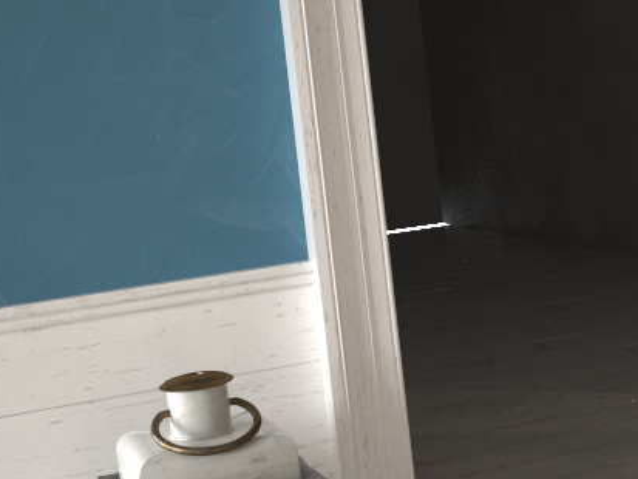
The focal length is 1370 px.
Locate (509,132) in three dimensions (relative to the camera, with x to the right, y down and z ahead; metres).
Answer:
(1.04, -0.59, 7.41)

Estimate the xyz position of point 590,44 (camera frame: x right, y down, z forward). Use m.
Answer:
(1.27, -0.91, 6.28)

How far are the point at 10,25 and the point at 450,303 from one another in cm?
349

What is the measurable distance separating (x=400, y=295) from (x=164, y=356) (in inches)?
143

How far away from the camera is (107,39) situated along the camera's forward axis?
218 centimetres

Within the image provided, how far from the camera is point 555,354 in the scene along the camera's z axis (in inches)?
165

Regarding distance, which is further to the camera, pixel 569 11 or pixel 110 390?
pixel 569 11

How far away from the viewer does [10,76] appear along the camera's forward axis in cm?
215

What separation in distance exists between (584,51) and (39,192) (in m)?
4.58

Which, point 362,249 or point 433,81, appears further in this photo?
point 433,81

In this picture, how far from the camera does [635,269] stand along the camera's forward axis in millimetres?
5719

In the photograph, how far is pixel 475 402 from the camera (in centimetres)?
372

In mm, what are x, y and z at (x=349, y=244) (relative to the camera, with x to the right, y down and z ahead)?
(52, 8, 2270)

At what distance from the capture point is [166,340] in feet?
7.34

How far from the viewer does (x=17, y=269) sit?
2.18 m

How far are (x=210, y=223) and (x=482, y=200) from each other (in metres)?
5.82

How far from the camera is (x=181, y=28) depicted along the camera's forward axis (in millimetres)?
2212

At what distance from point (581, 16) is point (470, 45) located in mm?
1501

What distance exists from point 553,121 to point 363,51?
470 centimetres

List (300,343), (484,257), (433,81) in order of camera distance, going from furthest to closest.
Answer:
(433,81)
(484,257)
(300,343)

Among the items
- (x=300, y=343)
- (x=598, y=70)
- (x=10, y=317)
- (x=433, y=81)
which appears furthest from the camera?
(x=433, y=81)

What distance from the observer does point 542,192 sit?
23.2ft

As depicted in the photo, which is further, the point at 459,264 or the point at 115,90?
the point at 459,264
